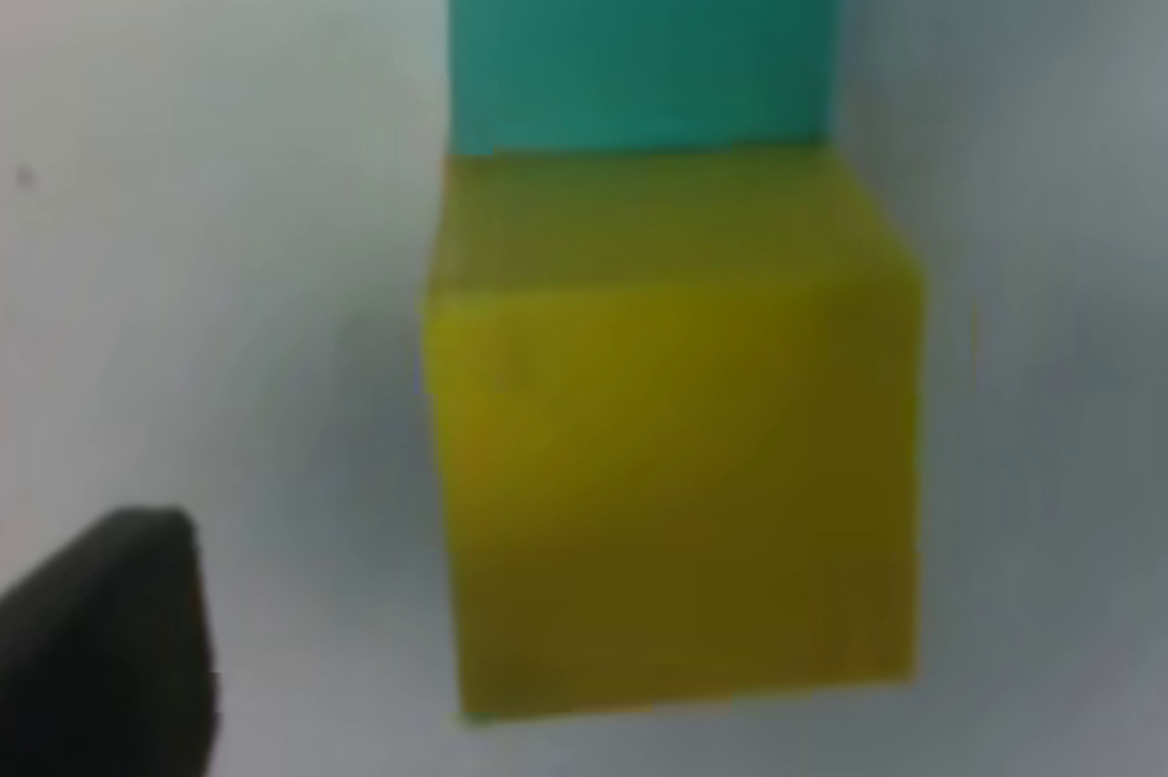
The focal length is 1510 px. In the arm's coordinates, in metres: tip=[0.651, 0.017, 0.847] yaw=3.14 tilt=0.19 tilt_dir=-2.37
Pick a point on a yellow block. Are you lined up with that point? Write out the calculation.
Yellow block: pixel (678, 442)
Going straight down, the gripper lands at: (663, 505)
Error right in the image ≈ 0.001 m
Error up in the image ≈ 0.006 m
Image right, in the arm's axes = (cos(yaw), sin(yaw)) = (cos(3.14), sin(3.14)) = (-1.000, 0.002)
Image up, in the arm's axes = (-sin(yaw), cos(yaw)) = (-0.002, -1.000)
Move = error right × image right + error up × image up = 0.001 × (-1.000, 0.002) + 0.006 × (-0.002, -1.000) = (-0.001, -0.006) m
New position = tip + move = (0.651, 0.017) + (-0.001, -0.006) = (0.650, 0.011) m
Length of the move = √((-0.001)² + (-0.006)²) = 0.006 m
Lined up (within 0.02 m)? 0.006 < 0.02, so yes
